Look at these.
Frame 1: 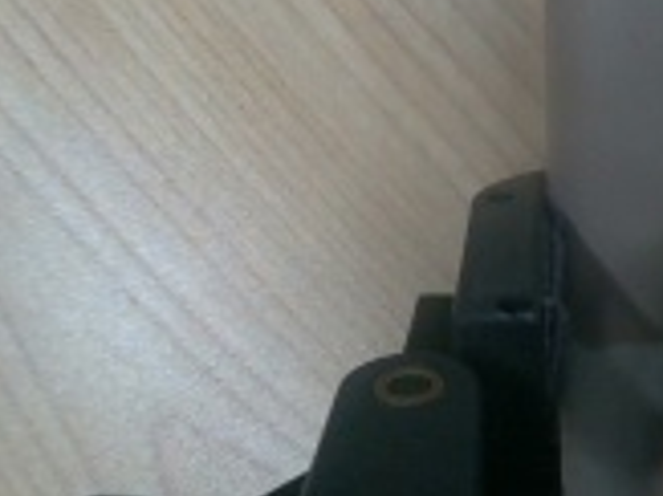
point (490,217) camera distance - 9 centimetres
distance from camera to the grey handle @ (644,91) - 7 centimetres
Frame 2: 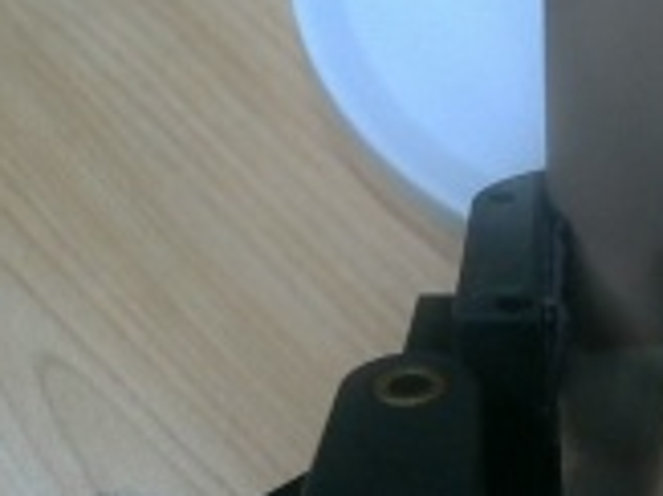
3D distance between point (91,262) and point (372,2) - 9 centimetres
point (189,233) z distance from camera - 22 centimetres
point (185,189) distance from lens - 23 centimetres
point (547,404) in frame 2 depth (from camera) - 8 centimetres
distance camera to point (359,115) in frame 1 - 13 centimetres
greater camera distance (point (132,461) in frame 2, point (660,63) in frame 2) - Point (132,461) in frame 2
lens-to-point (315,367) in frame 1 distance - 13 centimetres
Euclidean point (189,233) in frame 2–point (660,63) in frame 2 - 16 centimetres
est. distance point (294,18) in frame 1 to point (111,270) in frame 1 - 4 centimetres
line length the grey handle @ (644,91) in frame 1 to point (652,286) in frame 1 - 2 centimetres
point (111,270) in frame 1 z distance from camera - 13 centimetres
